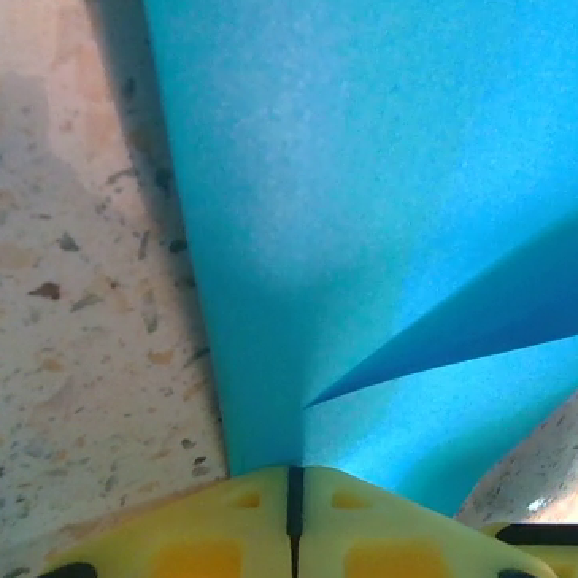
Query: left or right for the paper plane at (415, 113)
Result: right
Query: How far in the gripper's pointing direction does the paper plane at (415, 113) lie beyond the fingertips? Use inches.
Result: ~0.4 in
